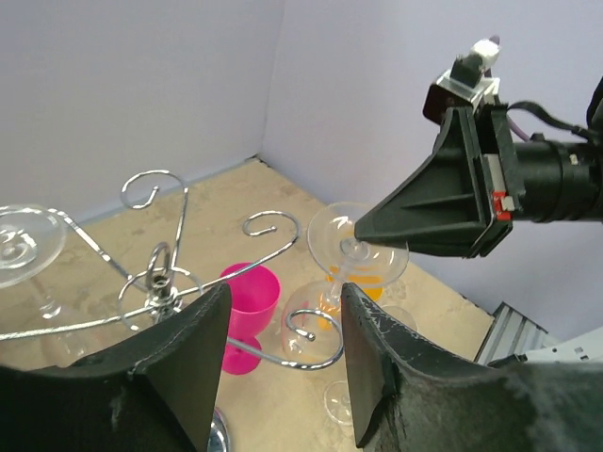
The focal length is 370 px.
Is the pink goblet right of the gripper or left of it?

Left.

remaining fingertip advance to the pink goblet? A rough figure will do.

20 cm.

